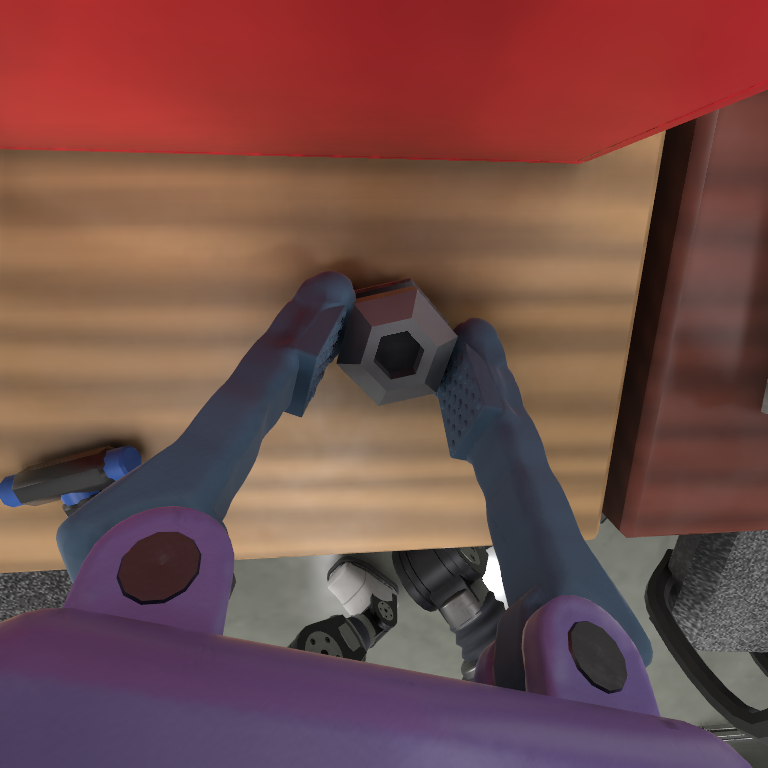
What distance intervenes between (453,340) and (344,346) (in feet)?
0.11

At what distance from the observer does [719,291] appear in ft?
0.49

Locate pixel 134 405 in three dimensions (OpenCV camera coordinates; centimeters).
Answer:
(-9.4, 0.8, 15.3)

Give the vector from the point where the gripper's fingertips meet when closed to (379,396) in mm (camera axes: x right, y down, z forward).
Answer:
(-5, 20, -10)

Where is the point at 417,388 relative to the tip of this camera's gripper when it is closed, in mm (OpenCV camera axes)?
(6, 17, -12)

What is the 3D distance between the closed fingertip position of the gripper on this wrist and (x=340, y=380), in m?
0.03

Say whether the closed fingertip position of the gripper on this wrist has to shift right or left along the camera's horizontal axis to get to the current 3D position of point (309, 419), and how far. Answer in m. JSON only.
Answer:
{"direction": "left", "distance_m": 0.033}

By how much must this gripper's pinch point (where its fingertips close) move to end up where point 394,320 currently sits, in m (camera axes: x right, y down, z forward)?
(-0.001, -0.002, -0.020)

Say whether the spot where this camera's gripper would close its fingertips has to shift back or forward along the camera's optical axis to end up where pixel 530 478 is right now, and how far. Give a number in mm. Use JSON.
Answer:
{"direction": "back", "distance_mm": 45}

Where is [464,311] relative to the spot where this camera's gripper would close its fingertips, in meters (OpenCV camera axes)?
(0.025, -0.010, 0.013)

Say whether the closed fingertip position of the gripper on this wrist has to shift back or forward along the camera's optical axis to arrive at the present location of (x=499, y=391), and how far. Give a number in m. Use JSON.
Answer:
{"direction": "back", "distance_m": 0.025}

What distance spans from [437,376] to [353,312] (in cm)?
3.2

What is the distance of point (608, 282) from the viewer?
0.15m

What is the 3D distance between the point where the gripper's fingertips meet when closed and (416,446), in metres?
0.05

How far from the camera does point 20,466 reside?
0.16 metres

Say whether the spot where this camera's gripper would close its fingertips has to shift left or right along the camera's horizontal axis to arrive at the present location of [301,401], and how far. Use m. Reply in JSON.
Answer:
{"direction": "left", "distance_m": 0.025}

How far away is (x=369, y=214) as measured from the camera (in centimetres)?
13.6

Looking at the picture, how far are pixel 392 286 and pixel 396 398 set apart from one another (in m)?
0.04

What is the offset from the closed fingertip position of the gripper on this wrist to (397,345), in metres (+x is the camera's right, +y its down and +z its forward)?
(0.000, 0.004, -0.011)

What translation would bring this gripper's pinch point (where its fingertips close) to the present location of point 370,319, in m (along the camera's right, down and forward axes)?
(-0.008, -0.002, -0.019)
